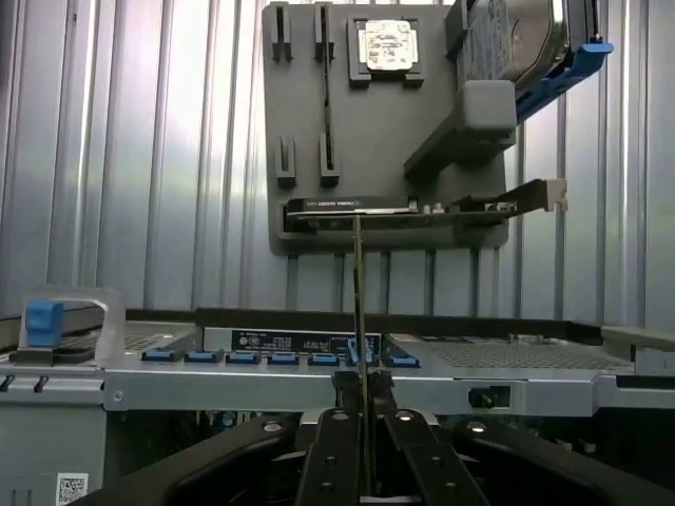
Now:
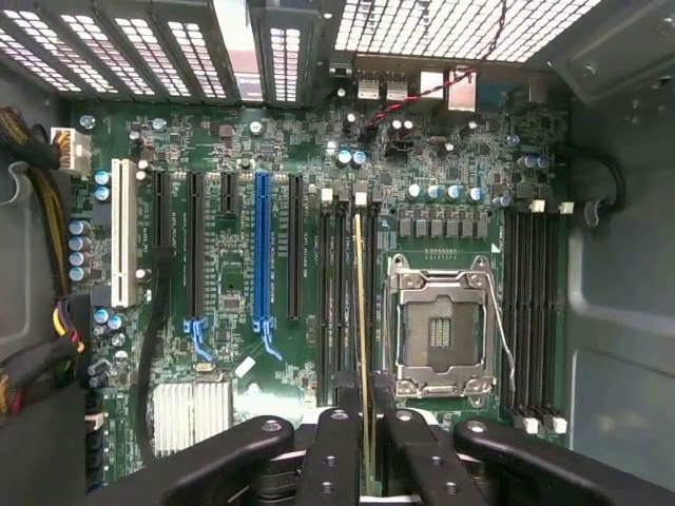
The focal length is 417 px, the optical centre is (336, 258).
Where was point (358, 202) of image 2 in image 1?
hidden
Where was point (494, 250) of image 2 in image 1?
hidden
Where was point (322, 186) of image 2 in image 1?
hidden
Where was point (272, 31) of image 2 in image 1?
hidden
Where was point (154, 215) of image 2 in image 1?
hidden
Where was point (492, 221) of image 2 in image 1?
hidden
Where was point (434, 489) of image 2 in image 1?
on the gripper
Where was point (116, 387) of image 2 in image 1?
out of view
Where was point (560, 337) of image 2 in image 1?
out of view
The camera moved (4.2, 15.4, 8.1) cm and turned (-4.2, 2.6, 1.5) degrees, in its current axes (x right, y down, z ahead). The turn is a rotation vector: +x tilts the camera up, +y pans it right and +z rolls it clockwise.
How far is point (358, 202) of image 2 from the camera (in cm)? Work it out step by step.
Same point in image 1: hidden, so can't triangulate
Depth ≈ 25.0 cm
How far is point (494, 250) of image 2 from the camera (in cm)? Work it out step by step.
Same point in image 1: hidden, so can't triangulate
Depth ≈ 28.0 cm
